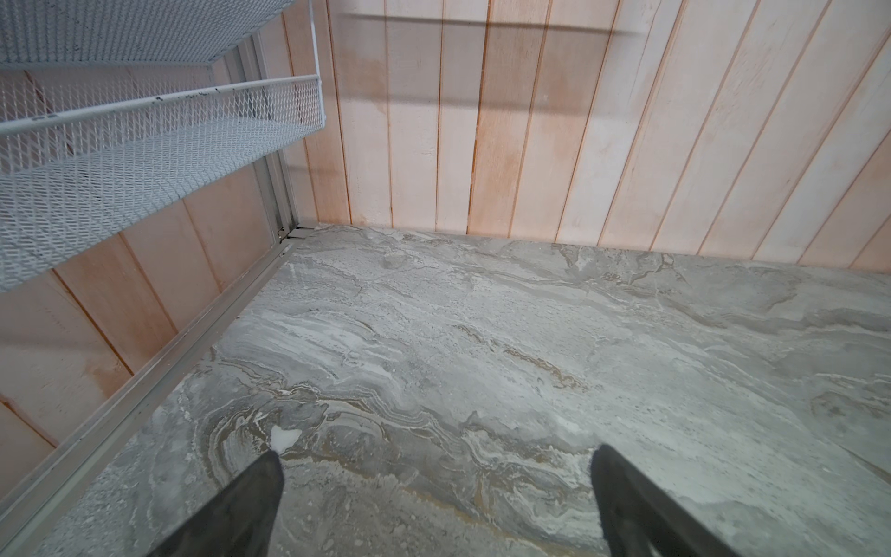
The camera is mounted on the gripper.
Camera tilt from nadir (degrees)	55°
